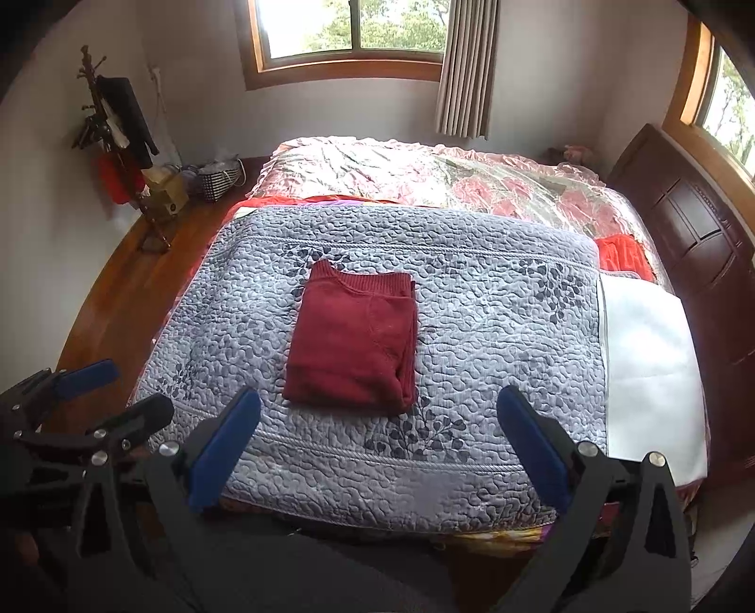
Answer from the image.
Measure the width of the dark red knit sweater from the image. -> 23 cm
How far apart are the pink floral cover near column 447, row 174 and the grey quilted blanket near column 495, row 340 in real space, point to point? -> ~101 cm
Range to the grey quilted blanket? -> 55 cm from the camera.
